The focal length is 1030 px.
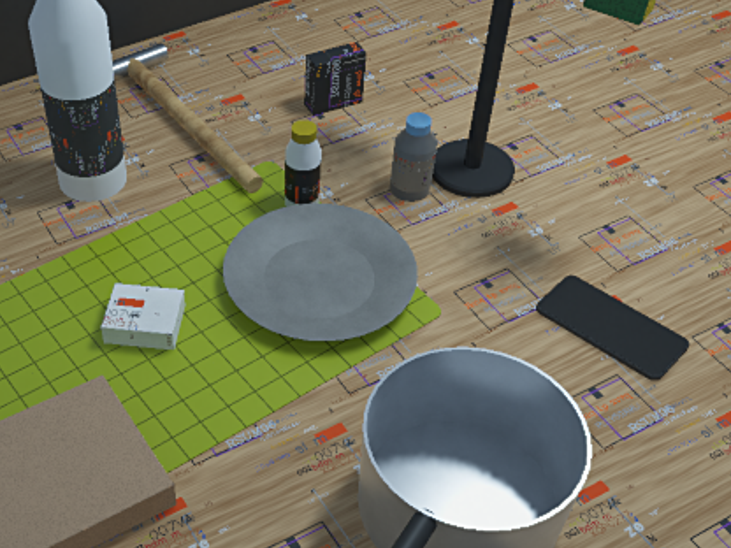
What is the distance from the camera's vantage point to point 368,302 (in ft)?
3.881

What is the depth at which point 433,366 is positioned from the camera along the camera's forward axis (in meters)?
1.010

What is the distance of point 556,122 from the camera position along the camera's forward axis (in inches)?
57.28

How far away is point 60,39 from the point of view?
3.670 ft

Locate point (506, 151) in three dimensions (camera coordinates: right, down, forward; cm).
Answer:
(18.3, -15.9, 140.3)

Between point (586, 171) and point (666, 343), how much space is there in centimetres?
30.1

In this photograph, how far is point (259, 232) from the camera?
4.066 ft

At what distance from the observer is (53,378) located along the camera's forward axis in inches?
42.48

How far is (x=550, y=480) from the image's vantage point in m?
1.031

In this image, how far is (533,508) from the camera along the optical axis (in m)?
1.012

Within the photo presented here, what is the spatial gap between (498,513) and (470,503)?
2.8 cm

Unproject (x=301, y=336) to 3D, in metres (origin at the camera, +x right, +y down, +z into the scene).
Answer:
(-0.070, 0.068, 1.122)

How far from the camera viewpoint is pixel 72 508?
36.53 inches

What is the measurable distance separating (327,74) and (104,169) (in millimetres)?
332

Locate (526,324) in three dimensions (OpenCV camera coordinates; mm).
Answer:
(178, 57, 1188)

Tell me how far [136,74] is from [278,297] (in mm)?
463

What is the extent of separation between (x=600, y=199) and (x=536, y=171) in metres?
0.088
